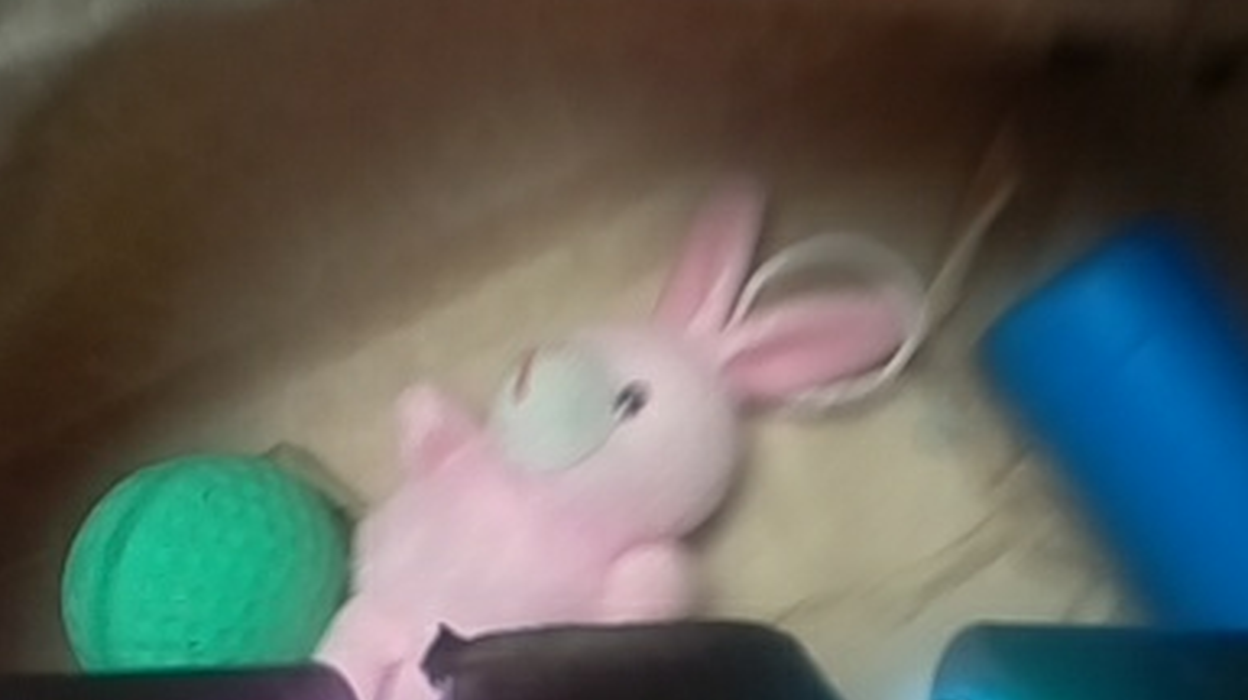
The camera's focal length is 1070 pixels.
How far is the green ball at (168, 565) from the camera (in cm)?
15.9
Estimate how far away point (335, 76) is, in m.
0.163
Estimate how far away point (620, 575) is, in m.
0.164
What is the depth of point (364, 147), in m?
0.180
